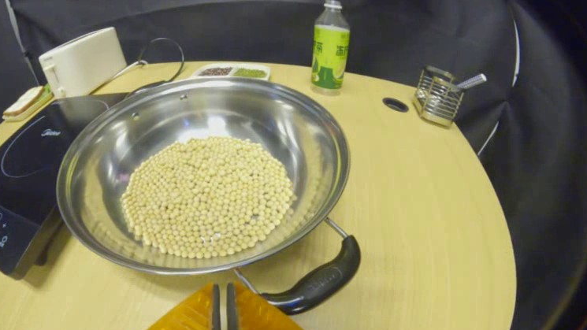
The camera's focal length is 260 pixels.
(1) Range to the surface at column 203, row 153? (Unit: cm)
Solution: 27.2 centimetres.
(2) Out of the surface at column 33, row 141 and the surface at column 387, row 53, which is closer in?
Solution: The surface at column 33, row 141.
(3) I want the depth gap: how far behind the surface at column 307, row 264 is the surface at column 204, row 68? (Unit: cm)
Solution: 31.3 centimetres.
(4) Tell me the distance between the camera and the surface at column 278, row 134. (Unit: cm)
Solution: 28.6 centimetres.
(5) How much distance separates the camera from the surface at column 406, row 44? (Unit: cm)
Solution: 61.6 centimetres.
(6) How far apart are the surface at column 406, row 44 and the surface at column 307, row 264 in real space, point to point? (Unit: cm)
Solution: 72.9 centimetres.
